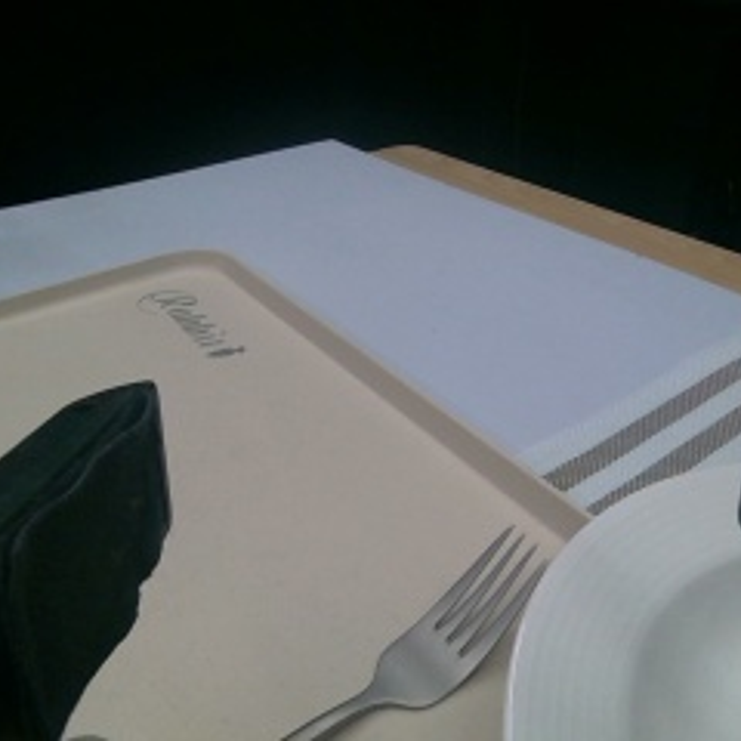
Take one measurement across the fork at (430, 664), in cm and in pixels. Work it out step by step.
Physical size ≈ 2.2 cm
Edges: (401, 634), (452, 687)
Size in pixels = √((452 - 401)² + (687 - 634)²) = 74 px
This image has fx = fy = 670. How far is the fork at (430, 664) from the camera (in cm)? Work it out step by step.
Distance = focal length × physical size / size in pixels = 670 × 2.2 / 74 = 19.9 cm
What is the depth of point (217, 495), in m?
0.268
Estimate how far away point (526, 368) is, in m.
0.343
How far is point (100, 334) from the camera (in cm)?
38.1
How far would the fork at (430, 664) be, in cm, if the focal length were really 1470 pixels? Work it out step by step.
Distance = focal length × physical size / size in pixels = 1470 × 2.2 / 74 = 43.7 cm
